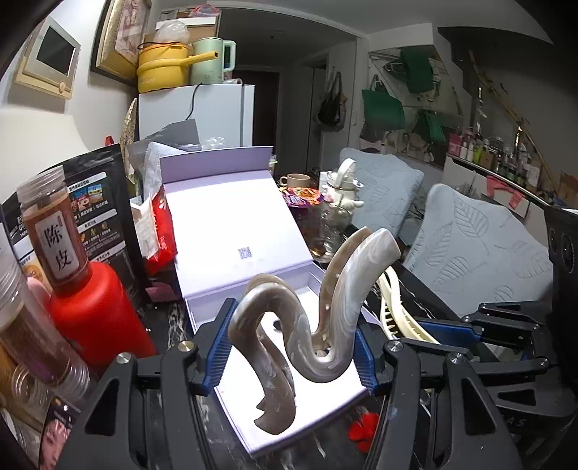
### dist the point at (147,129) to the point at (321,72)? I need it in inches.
About 104.9 inches apart.

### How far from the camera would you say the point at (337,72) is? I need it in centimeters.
It's roughly 175.0 centimeters from the lens.

